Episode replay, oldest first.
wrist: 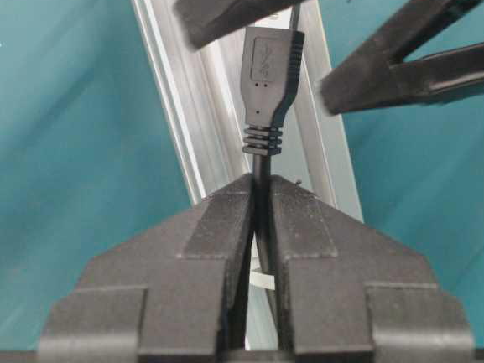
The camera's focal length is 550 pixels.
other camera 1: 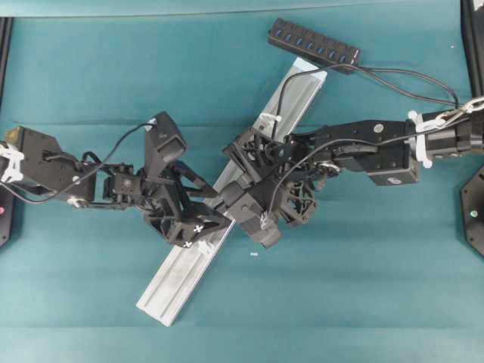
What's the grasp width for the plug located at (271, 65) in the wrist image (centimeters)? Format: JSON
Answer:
{"result_cm": 1.5}
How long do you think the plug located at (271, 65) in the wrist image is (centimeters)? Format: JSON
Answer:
{"result_cm": 3.5}
